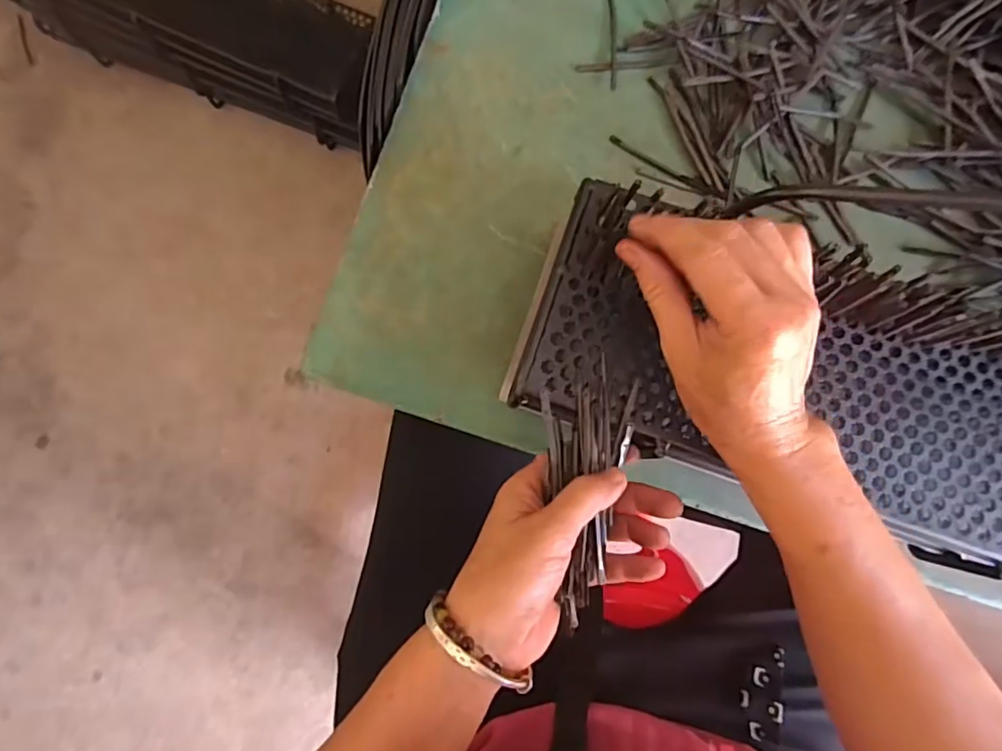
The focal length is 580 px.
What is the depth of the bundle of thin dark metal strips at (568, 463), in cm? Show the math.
Endpoints: (604, 353), (566, 625)
True span: about 15.1 cm
Apparent span = sqrt((604 - 566)^2 + (625 - 353)^2) = 275 px
Distance = focal length * true span / apparent span = 580 * 15.1 / 275 = 31.8 cm
